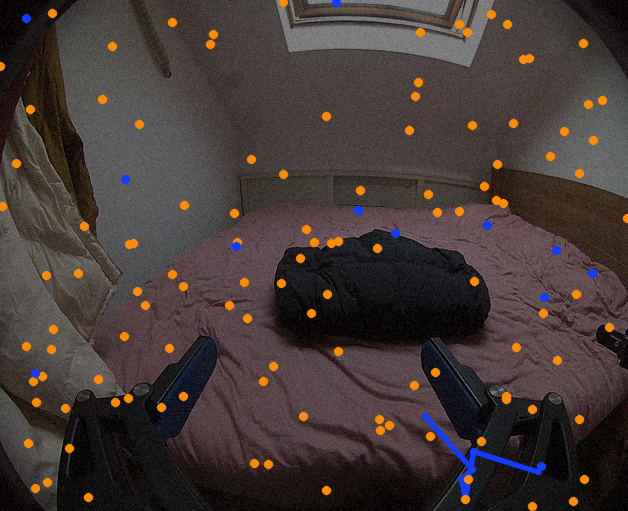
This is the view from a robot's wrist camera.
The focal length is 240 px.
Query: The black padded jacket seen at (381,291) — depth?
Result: Looks like 45.7 cm.
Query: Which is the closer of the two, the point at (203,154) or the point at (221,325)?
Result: The point at (221,325) is closest.
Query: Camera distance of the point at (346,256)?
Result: Looks like 55.7 cm.
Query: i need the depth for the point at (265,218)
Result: 148.2 cm.
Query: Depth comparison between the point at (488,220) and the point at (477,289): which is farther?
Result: The point at (488,220) is deeper.
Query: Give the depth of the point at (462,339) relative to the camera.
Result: Estimated at 46.1 cm.
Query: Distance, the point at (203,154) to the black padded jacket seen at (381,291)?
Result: I get 148.2 cm.
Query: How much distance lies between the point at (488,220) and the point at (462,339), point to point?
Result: Straight line: 112.8 cm.
